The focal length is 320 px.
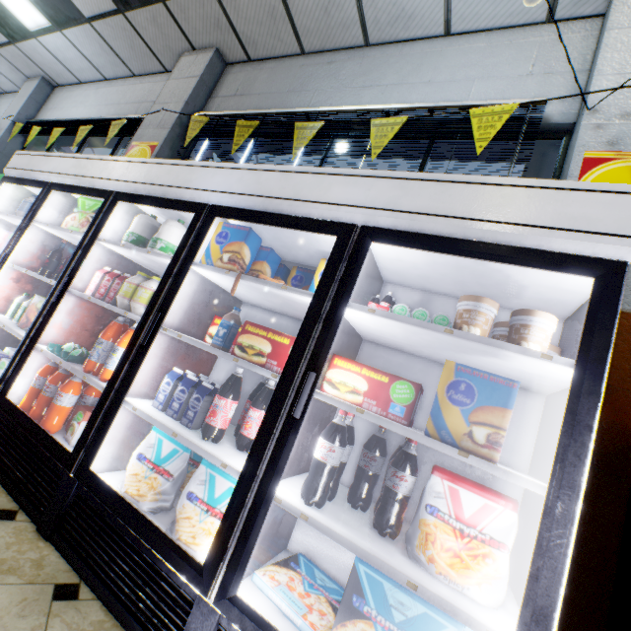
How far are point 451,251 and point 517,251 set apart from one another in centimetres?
24

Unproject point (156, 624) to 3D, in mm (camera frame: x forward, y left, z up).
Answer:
(1297, 655, -1271)

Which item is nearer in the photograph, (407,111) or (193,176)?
(193,176)

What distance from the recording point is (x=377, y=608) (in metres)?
1.13

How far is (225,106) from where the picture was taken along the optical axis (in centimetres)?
433

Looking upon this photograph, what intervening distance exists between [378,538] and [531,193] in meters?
1.52

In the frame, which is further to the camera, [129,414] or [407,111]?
[407,111]

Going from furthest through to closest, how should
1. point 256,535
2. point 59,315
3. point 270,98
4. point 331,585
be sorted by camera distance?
point 270,98, point 59,315, point 331,585, point 256,535

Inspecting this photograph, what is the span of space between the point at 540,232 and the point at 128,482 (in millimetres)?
2270

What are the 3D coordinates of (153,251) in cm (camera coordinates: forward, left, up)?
(209, 108, 42)

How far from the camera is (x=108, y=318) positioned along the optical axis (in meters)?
2.63

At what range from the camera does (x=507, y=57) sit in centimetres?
294

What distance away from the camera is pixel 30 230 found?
2842 mm

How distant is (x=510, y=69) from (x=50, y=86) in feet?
29.3

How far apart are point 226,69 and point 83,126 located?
8.43 ft

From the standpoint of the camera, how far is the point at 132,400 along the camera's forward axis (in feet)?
5.90

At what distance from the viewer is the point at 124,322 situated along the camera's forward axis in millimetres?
2264

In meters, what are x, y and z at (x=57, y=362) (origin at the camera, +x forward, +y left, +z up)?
(2.07, 1.69, -0.31)

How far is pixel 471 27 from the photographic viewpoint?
3.14 m

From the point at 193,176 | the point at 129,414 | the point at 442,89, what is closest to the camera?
the point at 129,414

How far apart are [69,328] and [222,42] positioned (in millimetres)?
4367

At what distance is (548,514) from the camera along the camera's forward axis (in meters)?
0.96

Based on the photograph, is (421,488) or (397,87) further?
(397,87)
